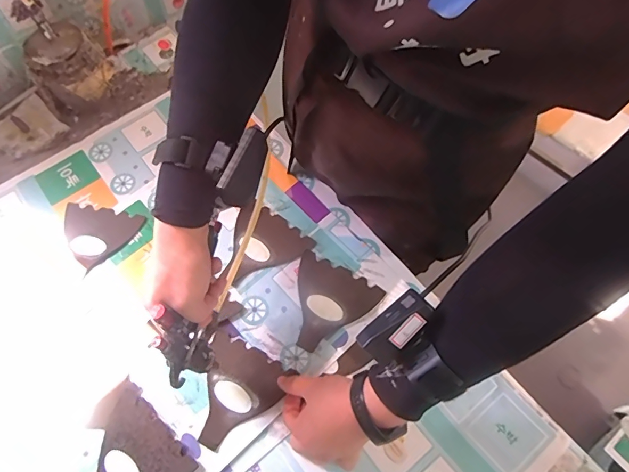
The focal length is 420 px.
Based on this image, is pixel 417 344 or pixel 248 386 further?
pixel 248 386

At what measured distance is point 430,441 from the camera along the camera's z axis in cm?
51.4

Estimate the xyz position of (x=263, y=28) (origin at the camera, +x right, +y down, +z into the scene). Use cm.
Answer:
(-4.7, -19.0, 37.7)

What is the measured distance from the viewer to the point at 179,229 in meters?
0.369

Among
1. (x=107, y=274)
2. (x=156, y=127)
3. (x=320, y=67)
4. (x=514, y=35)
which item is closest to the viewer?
(x=514, y=35)

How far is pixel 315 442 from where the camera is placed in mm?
447

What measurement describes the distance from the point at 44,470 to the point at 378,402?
39.5 cm

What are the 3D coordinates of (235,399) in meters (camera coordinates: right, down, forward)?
(-0.096, 0.198, 0.508)

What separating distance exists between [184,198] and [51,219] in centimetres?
37.1

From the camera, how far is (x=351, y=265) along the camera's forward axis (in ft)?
1.942

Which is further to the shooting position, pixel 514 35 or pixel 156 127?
pixel 156 127

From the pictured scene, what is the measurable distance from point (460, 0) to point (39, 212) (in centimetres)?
62.3

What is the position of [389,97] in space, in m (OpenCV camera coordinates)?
(0.071, -0.132, 0.403)

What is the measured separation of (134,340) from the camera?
52.7cm

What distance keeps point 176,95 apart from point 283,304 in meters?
0.303

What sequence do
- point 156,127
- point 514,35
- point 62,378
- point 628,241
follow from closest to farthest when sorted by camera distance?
point 514,35 < point 628,241 < point 62,378 < point 156,127

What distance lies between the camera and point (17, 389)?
0.508 meters

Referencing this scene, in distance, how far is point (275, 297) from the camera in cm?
56.8

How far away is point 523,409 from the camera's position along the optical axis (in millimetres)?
535

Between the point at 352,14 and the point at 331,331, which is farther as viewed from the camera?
the point at 331,331

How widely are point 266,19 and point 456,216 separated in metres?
0.311

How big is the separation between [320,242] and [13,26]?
1.903 ft

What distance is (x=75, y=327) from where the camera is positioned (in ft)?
1.752
